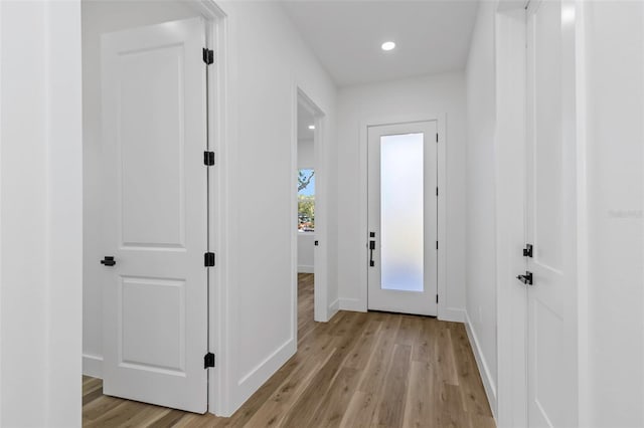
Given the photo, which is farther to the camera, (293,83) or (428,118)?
(428,118)

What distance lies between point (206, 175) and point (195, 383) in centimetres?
126

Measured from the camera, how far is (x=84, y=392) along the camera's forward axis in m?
2.29

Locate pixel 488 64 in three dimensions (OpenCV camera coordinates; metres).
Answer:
(1.08, -0.97, 2.12)

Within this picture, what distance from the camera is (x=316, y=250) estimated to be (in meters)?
3.85

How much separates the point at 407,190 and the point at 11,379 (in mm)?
3740

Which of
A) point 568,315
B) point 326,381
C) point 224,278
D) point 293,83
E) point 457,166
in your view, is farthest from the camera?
point 457,166

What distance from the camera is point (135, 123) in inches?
83.5

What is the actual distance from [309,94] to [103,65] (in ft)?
5.81

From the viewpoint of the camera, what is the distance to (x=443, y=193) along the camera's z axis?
388 centimetres

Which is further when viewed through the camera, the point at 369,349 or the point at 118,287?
the point at 369,349

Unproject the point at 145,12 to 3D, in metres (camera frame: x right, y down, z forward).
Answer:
(-1.30, -1.48, 2.40)

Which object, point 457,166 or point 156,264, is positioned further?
point 457,166

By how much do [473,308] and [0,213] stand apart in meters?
3.22

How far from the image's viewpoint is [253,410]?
6.67 feet

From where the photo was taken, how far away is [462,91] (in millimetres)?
3822

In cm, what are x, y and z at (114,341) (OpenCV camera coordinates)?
(-137, 84, 217)

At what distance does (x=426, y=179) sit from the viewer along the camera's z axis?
3947mm

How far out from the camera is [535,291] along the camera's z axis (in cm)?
163

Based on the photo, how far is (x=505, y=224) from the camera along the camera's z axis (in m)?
1.83

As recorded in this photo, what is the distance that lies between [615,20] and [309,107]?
302 centimetres

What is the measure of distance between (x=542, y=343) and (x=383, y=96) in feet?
10.9

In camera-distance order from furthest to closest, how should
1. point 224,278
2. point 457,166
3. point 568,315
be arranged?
point 457,166
point 224,278
point 568,315
